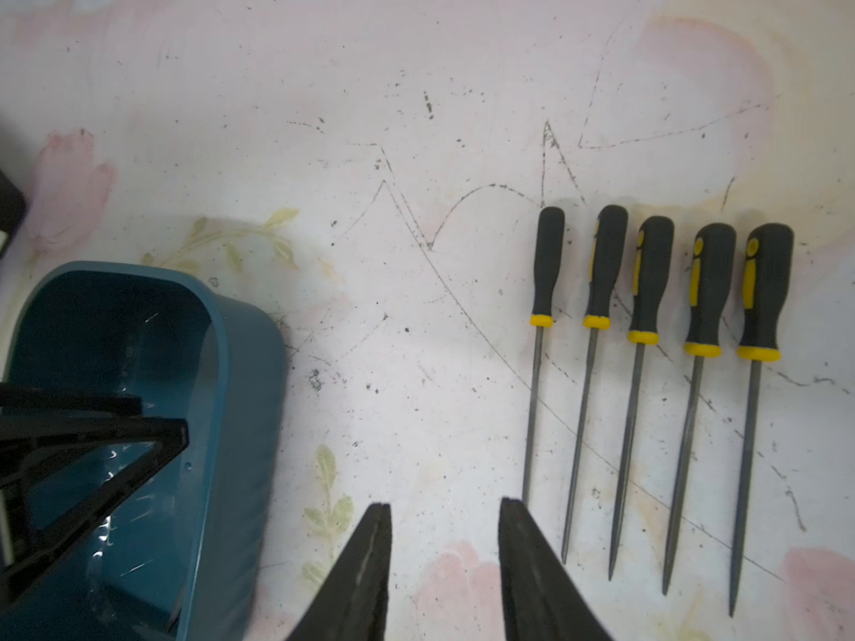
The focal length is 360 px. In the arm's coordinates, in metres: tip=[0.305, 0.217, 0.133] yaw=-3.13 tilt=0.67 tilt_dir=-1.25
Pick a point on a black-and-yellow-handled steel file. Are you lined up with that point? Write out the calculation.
Black-and-yellow-handled steel file: pixel (770, 243)
Going straight down, the gripper lands at: (491, 445)
Offset right in the picture: about 0.136 m
Offset up in the picture: about 0.095 m
Picture right, in the arm's axes = (cos(yaw), sin(yaw)) = (cos(-3.13), sin(-3.13)) = (-1.000, -0.012)
Picture up, in the arm's axes = (-sin(yaw), cos(yaw)) = (0.012, -1.000)
Move = offset right * picture right + offset up * picture up = 0.136 * (-1.000, -0.012) + 0.095 * (0.012, -1.000) = (-0.135, -0.097) m
Target = tip + move = (0.305, 0.217) + (-0.135, -0.097) = (0.170, 0.120) m
Distance to move = sqrt((-0.135)^2 + (-0.097)^2) = 0.166 m
Lined up (within 0.02 m)? 0.166 >= 0.02, so no
